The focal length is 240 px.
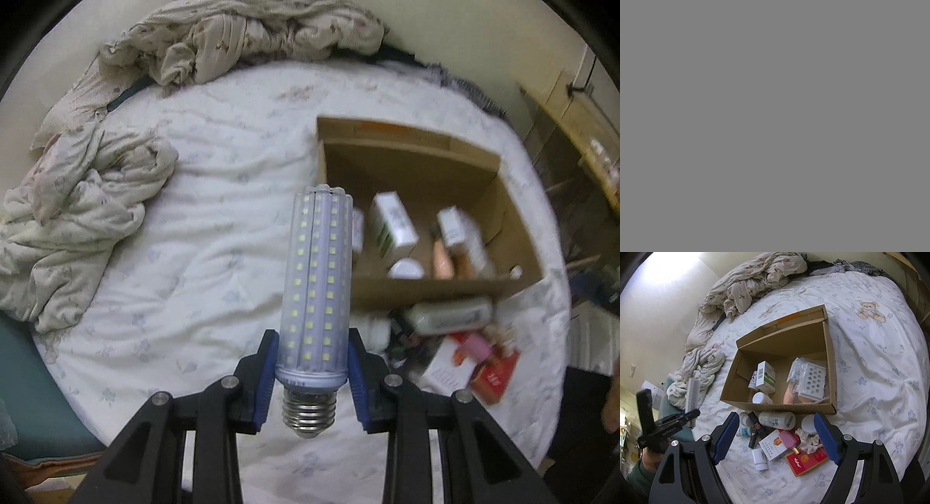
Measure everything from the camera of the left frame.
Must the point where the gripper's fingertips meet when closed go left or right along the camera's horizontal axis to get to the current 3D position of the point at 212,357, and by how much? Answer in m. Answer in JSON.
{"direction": "left", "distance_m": 0.109}

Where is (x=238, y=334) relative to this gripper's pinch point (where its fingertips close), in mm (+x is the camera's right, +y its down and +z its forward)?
(-80, 32, 116)

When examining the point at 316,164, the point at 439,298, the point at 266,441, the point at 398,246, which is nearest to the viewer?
the point at 266,441

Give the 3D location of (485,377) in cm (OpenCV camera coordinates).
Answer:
(20.9, 12.6, 21.1)

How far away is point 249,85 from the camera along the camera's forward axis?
1.849ft

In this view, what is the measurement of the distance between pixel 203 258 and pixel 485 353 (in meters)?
0.38

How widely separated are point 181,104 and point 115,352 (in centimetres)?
72.6

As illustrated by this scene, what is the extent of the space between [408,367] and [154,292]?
1.083 feet

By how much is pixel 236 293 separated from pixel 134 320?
156mm

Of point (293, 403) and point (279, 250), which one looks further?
point (279, 250)

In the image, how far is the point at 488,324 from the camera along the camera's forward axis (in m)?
0.22

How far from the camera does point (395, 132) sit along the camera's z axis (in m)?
0.39

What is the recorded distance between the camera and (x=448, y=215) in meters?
0.29

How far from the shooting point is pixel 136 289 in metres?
0.27

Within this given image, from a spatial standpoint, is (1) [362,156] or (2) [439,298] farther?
(1) [362,156]

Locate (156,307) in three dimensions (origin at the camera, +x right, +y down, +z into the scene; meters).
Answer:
(-0.202, 0.044, 0.263)

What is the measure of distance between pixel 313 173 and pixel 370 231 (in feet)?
0.45

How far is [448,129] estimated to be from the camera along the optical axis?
46.8cm

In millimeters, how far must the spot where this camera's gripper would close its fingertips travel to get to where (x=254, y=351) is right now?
134

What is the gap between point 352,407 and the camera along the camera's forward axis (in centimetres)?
21.9

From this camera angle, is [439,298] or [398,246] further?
[398,246]

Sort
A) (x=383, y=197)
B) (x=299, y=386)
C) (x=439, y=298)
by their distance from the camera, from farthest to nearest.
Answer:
(x=383, y=197) > (x=439, y=298) > (x=299, y=386)

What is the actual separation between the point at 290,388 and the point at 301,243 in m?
0.07

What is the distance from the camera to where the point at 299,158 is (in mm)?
369

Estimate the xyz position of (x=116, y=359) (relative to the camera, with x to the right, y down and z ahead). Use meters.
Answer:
(-0.254, 0.113, 0.218)

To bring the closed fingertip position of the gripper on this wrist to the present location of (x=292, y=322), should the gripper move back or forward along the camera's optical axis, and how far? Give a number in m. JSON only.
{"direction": "back", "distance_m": 0.020}

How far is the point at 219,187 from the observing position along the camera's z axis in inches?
13.93
